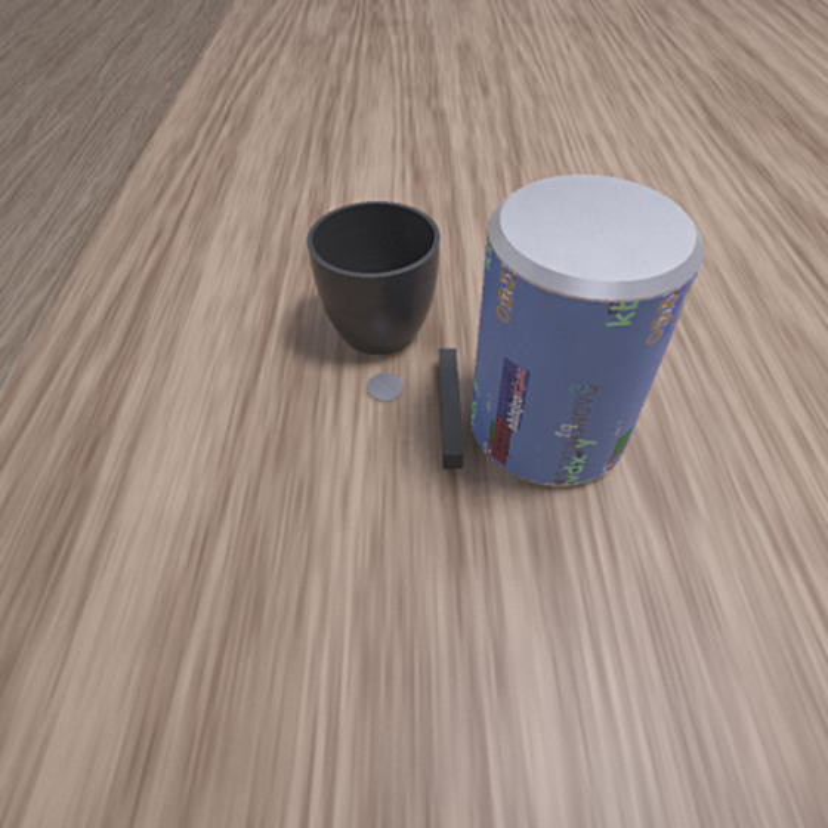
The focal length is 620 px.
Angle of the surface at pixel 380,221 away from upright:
1°
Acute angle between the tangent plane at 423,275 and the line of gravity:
1°
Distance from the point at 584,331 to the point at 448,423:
0.096 metres
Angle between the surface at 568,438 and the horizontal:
90°
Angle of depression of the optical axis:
49°
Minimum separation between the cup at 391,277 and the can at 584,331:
0.040 metres
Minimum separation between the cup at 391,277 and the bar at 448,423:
0.015 metres
